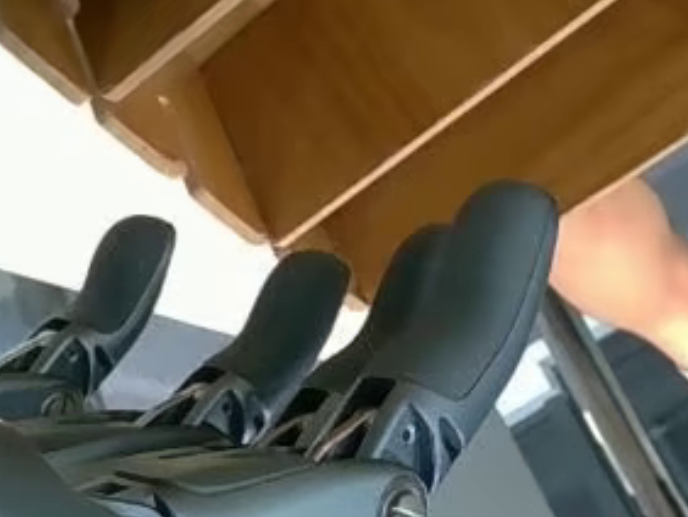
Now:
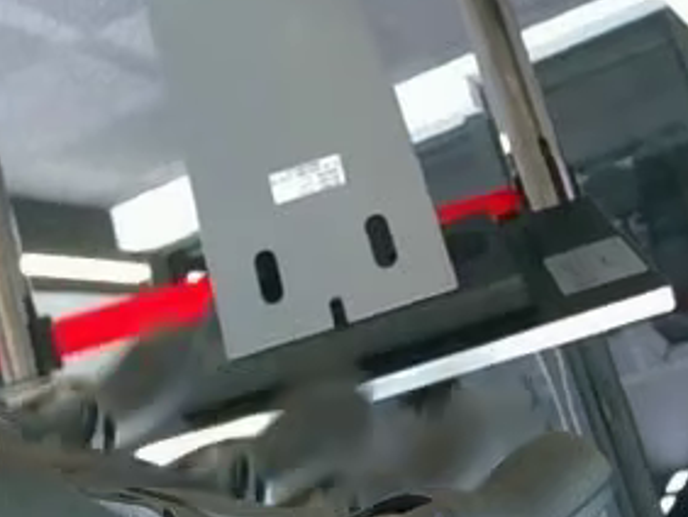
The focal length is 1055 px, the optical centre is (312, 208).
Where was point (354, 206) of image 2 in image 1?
out of view
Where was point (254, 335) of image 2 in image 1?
out of view
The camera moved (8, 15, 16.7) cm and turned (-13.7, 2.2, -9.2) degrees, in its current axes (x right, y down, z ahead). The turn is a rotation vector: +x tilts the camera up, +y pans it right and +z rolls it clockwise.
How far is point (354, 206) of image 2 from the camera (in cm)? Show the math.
Same point in image 1: out of view, so can't triangulate
Depth by eye ≈ 87.5 cm
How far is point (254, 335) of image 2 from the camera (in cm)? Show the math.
Same point in image 1: out of view, so can't triangulate
Depth by eye ≈ 86.0 cm
